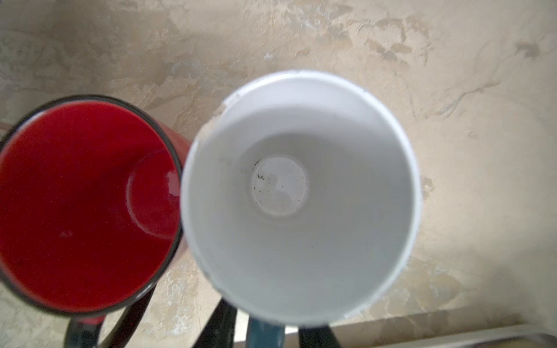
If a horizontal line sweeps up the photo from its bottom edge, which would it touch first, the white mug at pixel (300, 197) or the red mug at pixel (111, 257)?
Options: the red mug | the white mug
the red mug
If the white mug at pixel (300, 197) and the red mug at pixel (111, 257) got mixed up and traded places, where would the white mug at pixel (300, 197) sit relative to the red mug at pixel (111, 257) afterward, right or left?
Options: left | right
left
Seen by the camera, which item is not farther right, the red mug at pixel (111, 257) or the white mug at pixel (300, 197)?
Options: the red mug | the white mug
the red mug
